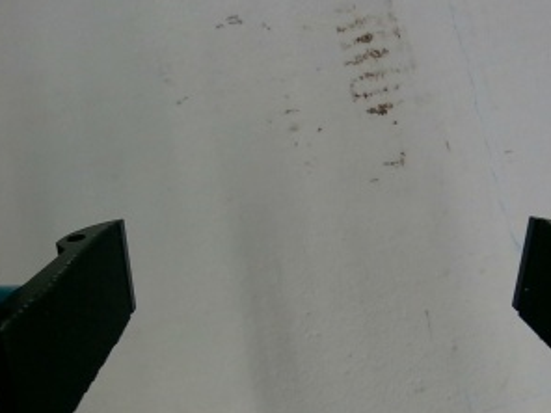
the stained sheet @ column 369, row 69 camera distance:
0.25 m
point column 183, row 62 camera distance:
0.24 m
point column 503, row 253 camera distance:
0.24 m
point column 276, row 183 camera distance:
0.24 m
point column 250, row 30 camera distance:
0.24 m
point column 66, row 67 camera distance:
0.23 m
